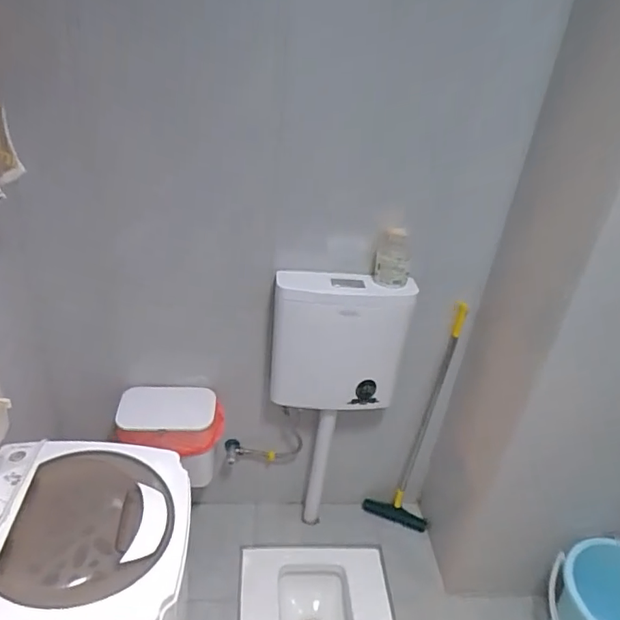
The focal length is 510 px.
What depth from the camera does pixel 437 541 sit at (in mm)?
1615

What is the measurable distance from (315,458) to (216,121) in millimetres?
1084

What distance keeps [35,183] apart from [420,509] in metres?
1.476

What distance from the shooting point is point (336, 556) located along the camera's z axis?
5.207 feet

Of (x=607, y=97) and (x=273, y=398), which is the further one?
(x=273, y=398)

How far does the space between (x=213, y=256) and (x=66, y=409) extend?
587 millimetres

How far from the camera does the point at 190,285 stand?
1.415 meters

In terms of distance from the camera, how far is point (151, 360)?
1442 millimetres

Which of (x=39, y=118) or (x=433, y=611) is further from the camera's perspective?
(x=433, y=611)

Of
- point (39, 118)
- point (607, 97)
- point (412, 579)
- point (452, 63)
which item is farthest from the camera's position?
point (412, 579)

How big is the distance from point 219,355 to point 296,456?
1.469 ft

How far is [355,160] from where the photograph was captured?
3.415 feet

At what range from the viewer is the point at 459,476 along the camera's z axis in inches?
64.10

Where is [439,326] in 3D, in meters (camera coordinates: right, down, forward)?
(0.364, 0.047, 1.448)

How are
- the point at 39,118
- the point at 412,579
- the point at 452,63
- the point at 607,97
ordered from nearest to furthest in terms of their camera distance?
the point at 452,63, the point at 607,97, the point at 39,118, the point at 412,579

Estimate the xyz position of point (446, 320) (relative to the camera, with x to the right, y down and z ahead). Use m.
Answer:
(0.384, 0.030, 1.442)

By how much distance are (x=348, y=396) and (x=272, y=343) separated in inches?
9.90

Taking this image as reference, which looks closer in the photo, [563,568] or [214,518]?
[563,568]

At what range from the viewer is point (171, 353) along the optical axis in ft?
4.721

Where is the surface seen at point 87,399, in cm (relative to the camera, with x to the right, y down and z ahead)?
(-61.4, 24.6, 142.1)

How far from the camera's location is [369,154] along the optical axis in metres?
1.016

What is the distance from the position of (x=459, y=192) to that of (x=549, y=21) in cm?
43.1

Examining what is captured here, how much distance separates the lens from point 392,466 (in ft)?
5.482
